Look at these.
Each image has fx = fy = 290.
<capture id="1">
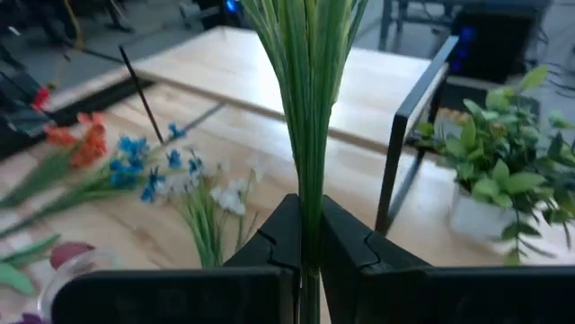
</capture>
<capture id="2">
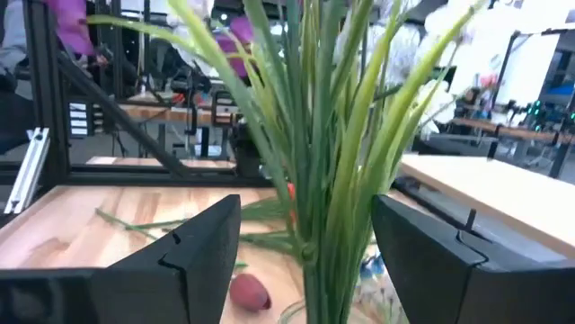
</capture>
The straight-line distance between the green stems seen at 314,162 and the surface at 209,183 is 20.5 inches.
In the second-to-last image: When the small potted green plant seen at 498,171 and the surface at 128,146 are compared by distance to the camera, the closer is the small potted green plant seen at 498,171.
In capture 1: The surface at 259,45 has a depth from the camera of 18.2 inches.
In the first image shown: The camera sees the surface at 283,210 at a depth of 3.5 inches.
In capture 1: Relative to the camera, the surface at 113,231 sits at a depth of 15.2 inches.
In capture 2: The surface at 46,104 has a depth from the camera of 19.1 inches.
